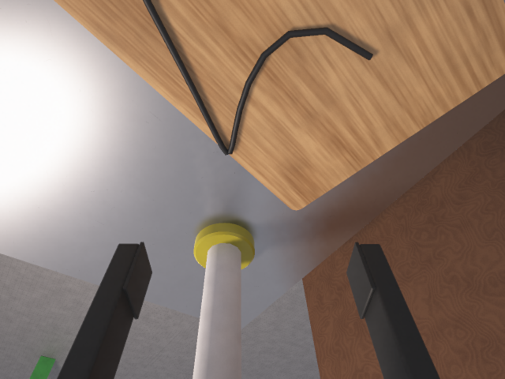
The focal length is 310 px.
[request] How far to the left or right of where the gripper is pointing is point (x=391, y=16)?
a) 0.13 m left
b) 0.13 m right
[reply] b) 0.13 m right
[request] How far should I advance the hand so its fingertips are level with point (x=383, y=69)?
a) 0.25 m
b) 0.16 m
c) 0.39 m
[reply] a) 0.25 m
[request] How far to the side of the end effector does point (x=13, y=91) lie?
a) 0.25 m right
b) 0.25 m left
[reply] b) 0.25 m left
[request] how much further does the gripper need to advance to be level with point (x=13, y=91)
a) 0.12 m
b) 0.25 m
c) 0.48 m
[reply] b) 0.25 m
